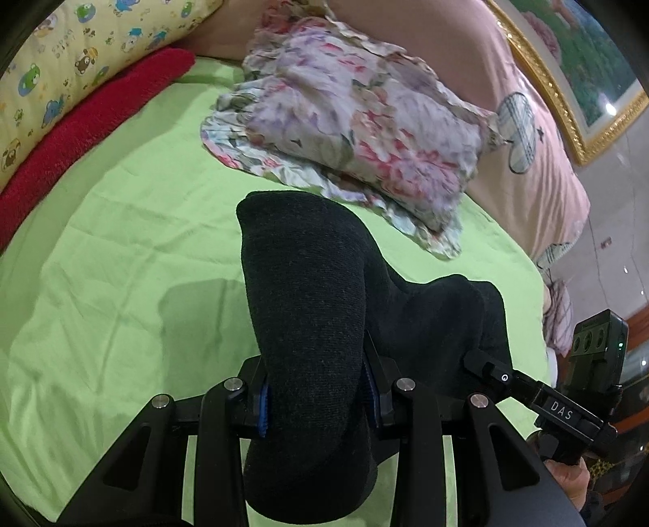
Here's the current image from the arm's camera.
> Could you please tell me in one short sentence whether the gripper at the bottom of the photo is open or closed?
The gripper is partly open, with dark fabric between its jaws.
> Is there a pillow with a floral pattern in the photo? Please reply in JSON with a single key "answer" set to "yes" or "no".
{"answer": "yes"}
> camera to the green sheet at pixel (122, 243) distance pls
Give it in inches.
7.0 in
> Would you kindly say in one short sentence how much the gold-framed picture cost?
I can't tell the picture's price from the photo.
